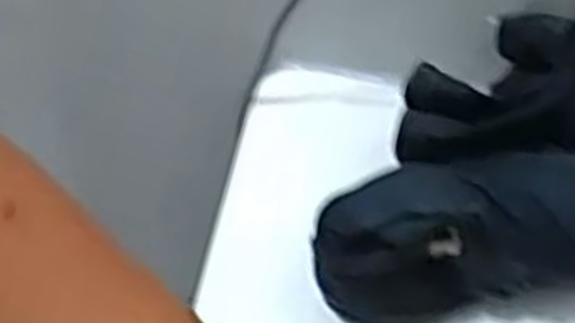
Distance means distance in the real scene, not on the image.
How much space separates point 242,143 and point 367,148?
84 millimetres

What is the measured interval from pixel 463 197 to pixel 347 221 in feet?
0.19

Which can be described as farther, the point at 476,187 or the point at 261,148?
the point at 261,148

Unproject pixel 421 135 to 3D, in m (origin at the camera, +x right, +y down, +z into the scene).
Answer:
(0.073, -0.014, 0.595)

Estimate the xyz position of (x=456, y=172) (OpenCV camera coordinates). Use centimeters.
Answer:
(8.8, 0.6, 56.6)

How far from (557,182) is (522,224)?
0.098 ft

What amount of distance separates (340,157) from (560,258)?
194mm

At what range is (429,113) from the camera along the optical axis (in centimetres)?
59.7

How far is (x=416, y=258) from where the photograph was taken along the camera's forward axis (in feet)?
1.84

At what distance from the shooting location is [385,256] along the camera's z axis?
0.56 m

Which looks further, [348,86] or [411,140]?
[348,86]

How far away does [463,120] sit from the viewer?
590 mm

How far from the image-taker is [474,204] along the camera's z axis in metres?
0.54

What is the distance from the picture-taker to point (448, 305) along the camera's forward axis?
0.59 m

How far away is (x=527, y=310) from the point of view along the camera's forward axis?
61.4cm

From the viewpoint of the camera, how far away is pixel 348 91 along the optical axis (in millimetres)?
708

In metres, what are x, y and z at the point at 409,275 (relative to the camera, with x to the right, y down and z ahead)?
(0.064, 0.059, 0.569)

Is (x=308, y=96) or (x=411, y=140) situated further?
(x=308, y=96)

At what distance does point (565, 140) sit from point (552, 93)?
0.03m

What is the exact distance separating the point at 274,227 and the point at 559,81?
0.807 ft

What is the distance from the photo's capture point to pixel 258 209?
75.3cm
